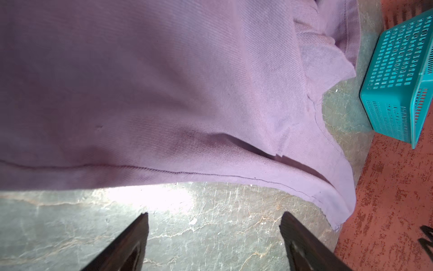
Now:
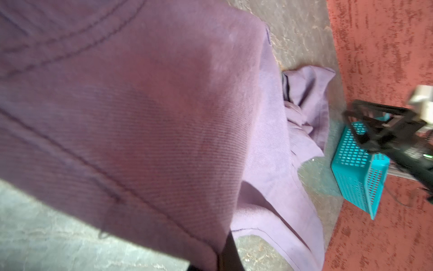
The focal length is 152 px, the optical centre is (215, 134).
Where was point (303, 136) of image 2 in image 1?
[323, 45]
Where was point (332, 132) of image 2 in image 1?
[362, 47]
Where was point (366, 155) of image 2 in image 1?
[412, 67]
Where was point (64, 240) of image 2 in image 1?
out of view
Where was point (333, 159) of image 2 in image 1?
[362, 85]
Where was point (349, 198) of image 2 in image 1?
[382, 129]
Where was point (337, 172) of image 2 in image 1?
[367, 101]
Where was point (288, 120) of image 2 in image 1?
[296, 21]
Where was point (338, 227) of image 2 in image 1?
[368, 165]
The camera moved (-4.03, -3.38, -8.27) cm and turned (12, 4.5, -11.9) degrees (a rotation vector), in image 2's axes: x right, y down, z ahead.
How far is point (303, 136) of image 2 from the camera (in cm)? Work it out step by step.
In image 1: (323, 45)
Lens distortion: small, but non-square pixels can throw off triangulation
Depth ≈ 27.6 cm
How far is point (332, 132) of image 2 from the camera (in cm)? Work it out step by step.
In image 1: (362, 47)
Lens distortion: small, but non-square pixels can throw off triangulation
Depth ≈ 52.8 cm
